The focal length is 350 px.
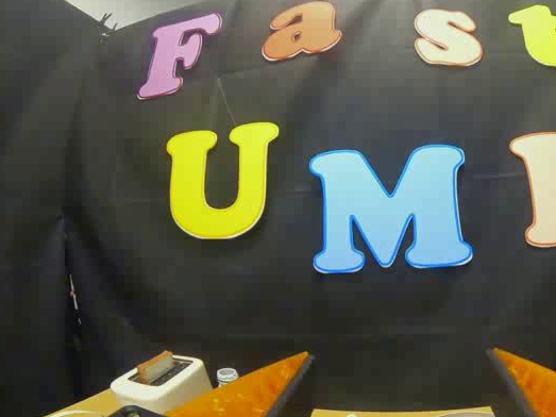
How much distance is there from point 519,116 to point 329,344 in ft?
2.241

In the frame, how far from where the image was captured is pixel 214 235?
76.2 centimetres

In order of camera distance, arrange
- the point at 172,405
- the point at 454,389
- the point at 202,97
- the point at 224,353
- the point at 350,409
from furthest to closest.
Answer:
the point at 202,97 → the point at 224,353 → the point at 350,409 → the point at 454,389 → the point at 172,405

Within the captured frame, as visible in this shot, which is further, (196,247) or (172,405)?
(196,247)

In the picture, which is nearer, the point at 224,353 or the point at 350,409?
the point at 350,409

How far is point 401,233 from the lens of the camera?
0.634 meters

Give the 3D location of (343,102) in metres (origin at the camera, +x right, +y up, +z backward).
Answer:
(0.126, 0.256, -0.698)

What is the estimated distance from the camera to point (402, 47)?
672 mm

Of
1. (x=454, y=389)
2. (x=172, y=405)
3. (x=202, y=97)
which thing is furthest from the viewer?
(x=202, y=97)

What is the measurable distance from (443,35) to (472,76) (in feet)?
0.463

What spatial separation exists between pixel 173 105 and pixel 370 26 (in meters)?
0.525

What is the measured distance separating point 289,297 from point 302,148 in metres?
0.349

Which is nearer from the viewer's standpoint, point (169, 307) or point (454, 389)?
point (454, 389)

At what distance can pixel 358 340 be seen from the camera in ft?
2.115

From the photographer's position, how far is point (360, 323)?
646mm

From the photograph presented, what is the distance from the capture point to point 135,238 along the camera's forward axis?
83.6 cm

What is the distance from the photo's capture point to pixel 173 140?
82.3cm

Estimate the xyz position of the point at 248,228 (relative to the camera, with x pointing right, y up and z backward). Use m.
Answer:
(-0.065, -0.046, -0.737)

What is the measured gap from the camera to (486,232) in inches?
22.71

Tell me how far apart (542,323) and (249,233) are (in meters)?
0.652

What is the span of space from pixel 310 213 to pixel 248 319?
0.296 meters

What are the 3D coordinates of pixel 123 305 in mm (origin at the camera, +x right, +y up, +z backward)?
(-438, -276, -841)

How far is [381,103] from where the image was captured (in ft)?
2.207
